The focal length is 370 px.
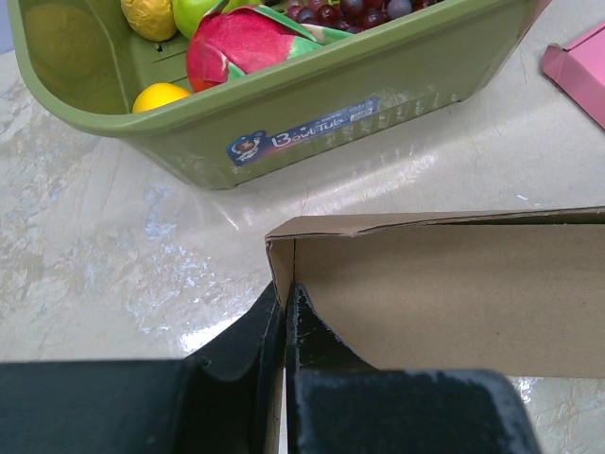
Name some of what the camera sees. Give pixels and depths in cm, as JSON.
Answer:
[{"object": "tub", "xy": [312, 104], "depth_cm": 24.7}]

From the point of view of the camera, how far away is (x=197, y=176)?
0.297 metres

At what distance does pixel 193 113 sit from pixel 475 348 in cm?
17.7

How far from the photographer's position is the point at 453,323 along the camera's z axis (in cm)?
14.3

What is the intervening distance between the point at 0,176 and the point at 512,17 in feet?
1.633

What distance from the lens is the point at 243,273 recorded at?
0.341 meters

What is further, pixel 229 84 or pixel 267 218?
pixel 267 218

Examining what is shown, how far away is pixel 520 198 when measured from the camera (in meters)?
0.332

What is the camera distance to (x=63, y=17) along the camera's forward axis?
0.273 m

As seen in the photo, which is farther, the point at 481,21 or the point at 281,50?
the point at 281,50

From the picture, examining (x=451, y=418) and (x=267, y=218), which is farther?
(x=267, y=218)

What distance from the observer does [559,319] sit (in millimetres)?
139

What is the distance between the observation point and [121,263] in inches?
14.01

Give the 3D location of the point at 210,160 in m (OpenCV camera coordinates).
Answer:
(-0.072, -0.051, 0.269)

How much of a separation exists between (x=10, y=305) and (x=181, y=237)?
18.1 centimetres

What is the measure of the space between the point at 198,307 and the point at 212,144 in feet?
0.529

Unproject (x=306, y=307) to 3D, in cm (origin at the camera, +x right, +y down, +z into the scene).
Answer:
(-0.1, 2.4, 11.4)

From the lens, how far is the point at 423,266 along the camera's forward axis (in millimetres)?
146
